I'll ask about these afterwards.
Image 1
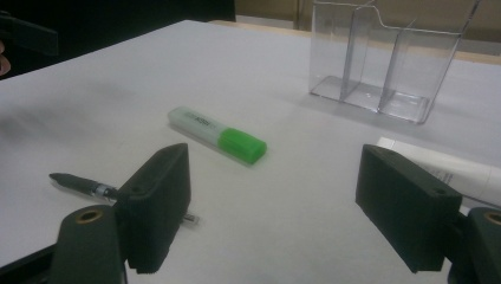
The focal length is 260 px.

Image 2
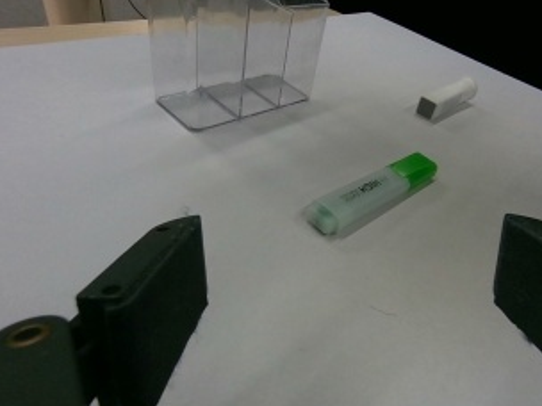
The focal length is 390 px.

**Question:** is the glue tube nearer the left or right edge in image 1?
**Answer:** right

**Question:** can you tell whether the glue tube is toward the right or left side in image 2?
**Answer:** right

